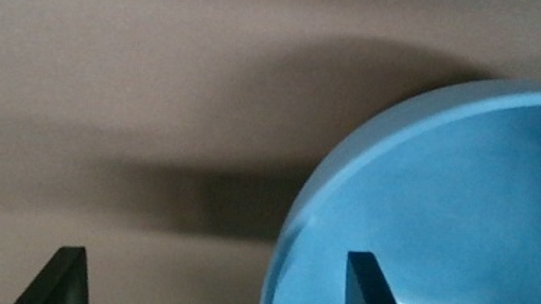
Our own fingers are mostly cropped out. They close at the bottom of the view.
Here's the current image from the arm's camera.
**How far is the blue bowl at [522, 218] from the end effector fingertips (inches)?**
4.3

